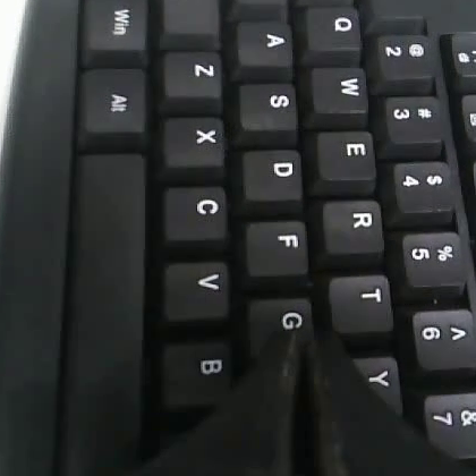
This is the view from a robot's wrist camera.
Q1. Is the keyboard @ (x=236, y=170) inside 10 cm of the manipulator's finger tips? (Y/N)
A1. Y

